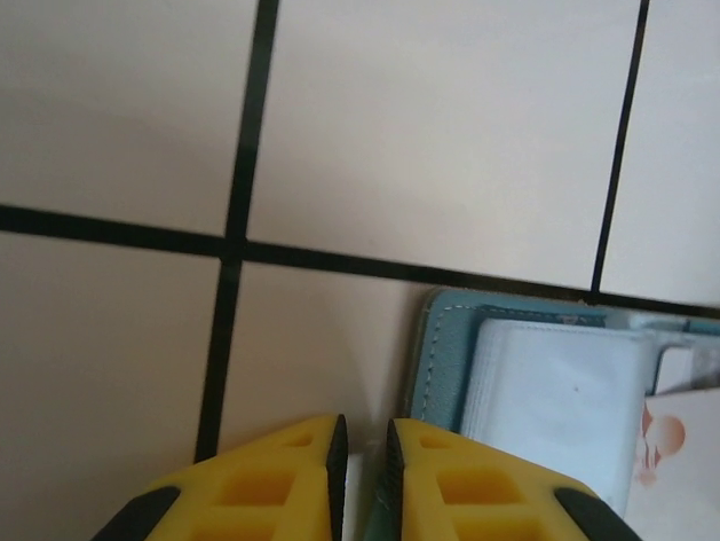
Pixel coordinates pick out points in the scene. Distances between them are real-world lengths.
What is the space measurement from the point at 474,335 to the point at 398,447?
3.2 centimetres

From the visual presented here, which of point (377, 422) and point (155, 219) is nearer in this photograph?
point (155, 219)

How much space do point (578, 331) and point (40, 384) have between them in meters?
0.112

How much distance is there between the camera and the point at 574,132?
115 millimetres

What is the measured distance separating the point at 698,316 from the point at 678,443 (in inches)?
1.74

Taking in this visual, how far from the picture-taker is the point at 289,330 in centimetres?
8.7

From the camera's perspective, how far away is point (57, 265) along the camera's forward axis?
6.9 cm

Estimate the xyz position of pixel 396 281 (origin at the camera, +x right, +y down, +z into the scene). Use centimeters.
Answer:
(0.8, 0.2, 9.6)

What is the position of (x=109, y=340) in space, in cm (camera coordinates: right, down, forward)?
(-4.1, 1.1, 7.3)

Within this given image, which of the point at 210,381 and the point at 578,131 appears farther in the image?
the point at 578,131

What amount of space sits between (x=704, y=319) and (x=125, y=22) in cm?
17.4

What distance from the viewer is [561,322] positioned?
0.359ft

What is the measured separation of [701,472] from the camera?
142 mm

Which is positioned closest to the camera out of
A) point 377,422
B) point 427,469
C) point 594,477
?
point 427,469

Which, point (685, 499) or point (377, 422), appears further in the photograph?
point (685, 499)

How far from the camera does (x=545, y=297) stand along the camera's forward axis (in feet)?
0.384

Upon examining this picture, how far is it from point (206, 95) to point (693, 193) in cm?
14.7

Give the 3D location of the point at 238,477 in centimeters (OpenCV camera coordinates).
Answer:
(-1.9, 3.3, 7.1)

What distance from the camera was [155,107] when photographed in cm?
7.2

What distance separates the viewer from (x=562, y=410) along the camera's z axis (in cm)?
11.1

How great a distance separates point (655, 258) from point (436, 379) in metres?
0.088

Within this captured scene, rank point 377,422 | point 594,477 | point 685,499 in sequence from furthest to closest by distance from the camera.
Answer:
point 685,499, point 594,477, point 377,422

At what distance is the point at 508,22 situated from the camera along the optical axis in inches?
4.03
